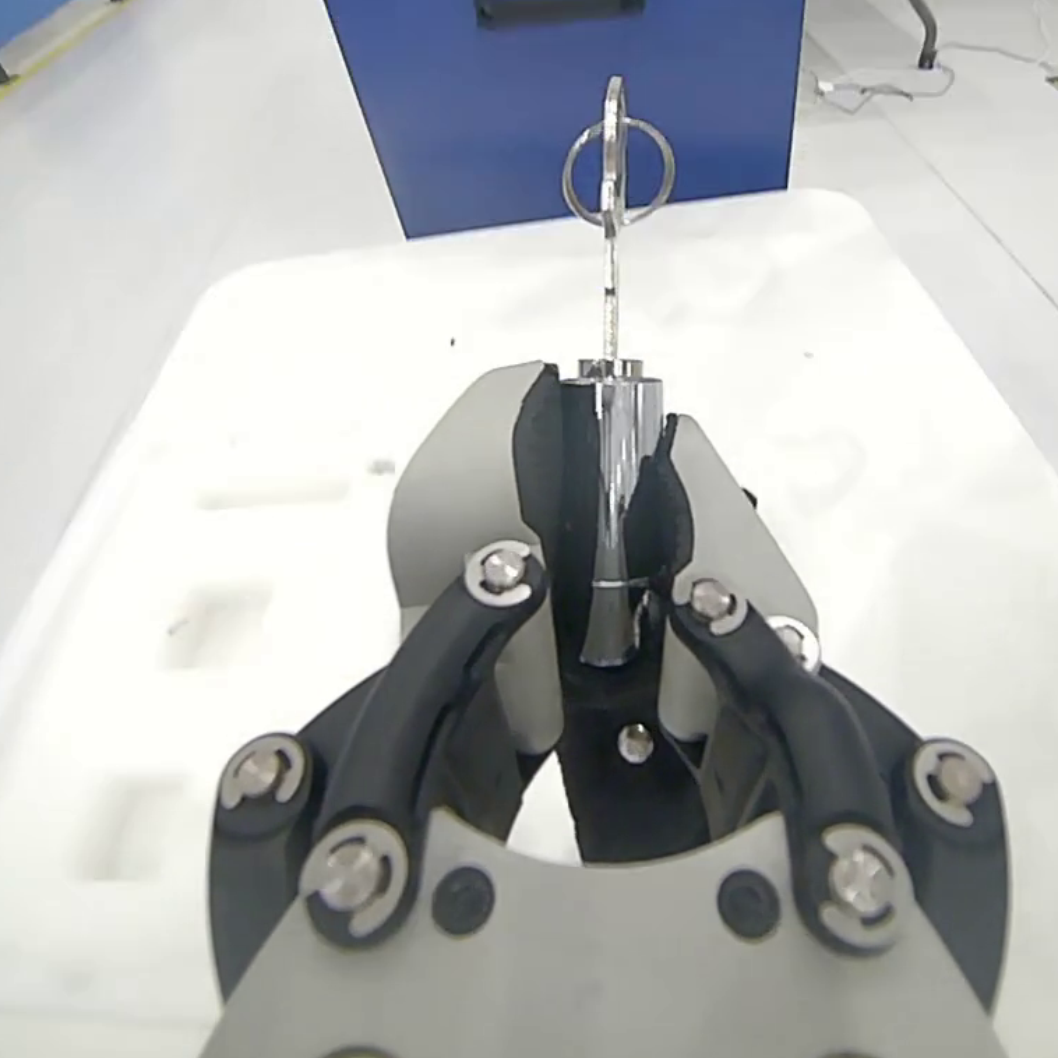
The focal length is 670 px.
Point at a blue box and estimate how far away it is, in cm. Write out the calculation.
Pixel: (487, 7)
Edge pixels: (345, 61), (803, 0)
Span in the image = √((803 − 345)² + (61 − 0)²) = 462 px
Actual span ≈ 39.9 cm
Depth = focal length × actual span / span in the image = 670 × 39.9 / 462 = 57.9 cm
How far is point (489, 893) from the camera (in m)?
0.060
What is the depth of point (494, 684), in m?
0.084
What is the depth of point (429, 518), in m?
0.101
